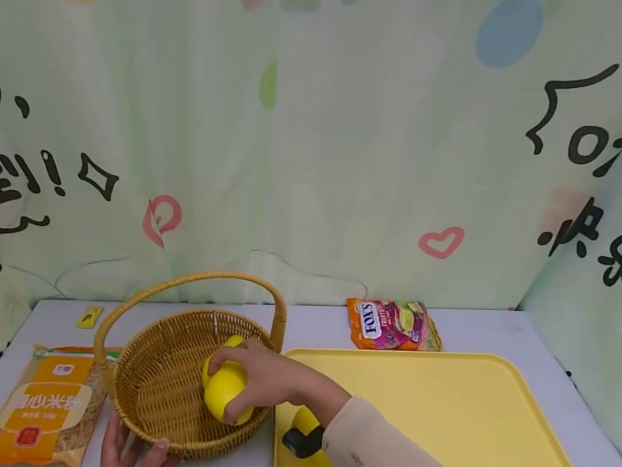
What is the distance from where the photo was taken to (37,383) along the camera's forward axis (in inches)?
22.44

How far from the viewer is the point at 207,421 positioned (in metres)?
0.577

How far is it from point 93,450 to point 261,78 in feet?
2.029

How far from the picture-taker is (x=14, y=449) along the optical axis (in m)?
0.492

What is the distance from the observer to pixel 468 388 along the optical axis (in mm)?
660

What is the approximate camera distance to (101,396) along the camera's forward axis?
0.585m

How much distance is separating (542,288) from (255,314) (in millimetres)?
582

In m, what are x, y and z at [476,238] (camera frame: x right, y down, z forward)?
(0.301, 0.012, 0.754)

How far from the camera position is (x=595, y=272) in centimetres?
71.8

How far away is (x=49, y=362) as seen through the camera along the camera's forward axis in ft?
1.980

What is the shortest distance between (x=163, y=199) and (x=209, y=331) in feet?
0.886

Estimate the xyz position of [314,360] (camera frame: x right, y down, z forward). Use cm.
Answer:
(0.6, 23.7, 65.7)

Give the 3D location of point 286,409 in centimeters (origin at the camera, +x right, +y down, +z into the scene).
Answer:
(-3.9, 31.1, 61.3)

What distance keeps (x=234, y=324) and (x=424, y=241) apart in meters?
0.382

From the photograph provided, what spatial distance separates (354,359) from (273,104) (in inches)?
18.55

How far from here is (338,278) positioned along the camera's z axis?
790 millimetres

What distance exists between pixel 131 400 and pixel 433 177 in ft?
2.037

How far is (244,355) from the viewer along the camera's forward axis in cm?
52.2
